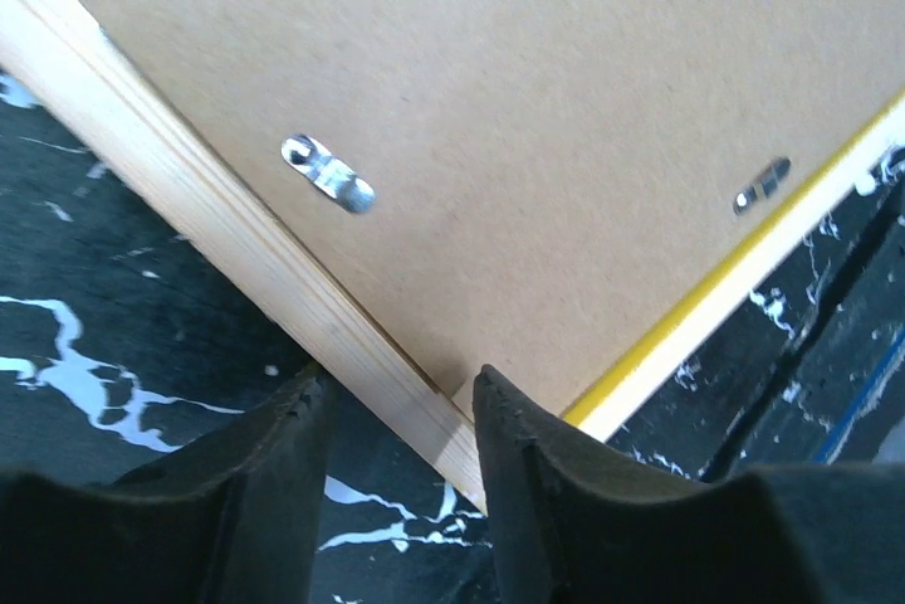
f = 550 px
Query: So how far away from us is the small metal clip seen at (307, 154) in this picture?
Result: 127 millimetres
Query: Looking at the gripper, is the small metal clip seen at (307, 154) off to its left or its right?
Result: left
